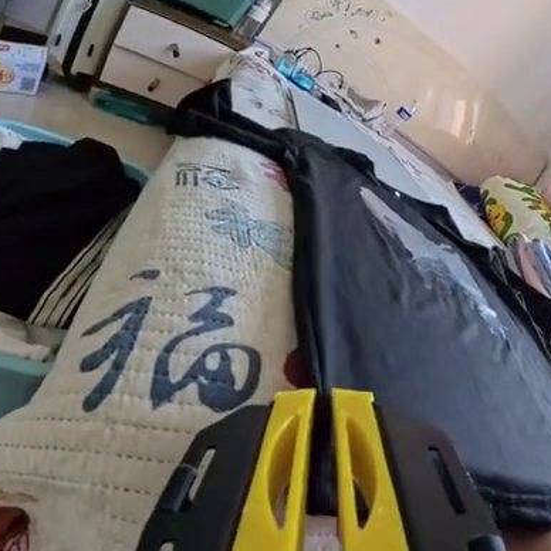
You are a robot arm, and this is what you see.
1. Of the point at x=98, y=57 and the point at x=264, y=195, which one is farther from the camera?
the point at x=98, y=57
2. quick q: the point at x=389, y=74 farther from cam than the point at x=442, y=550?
yes
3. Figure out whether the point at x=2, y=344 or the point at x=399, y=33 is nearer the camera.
the point at x=2, y=344
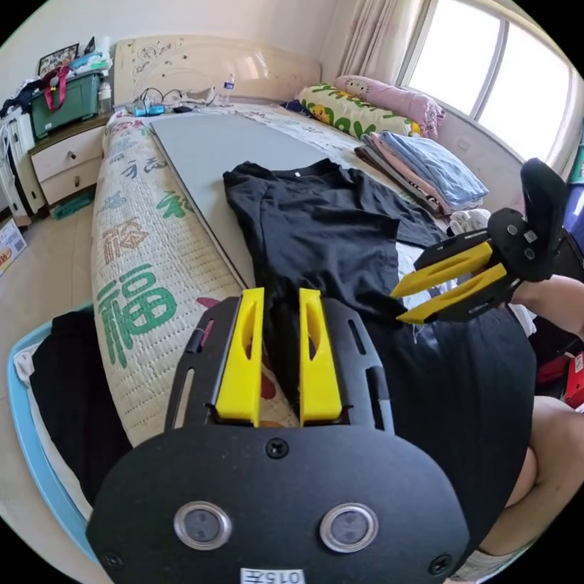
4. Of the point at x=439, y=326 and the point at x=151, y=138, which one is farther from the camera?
the point at x=151, y=138
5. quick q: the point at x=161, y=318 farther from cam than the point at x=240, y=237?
no
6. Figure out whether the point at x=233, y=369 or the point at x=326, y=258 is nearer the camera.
the point at x=233, y=369
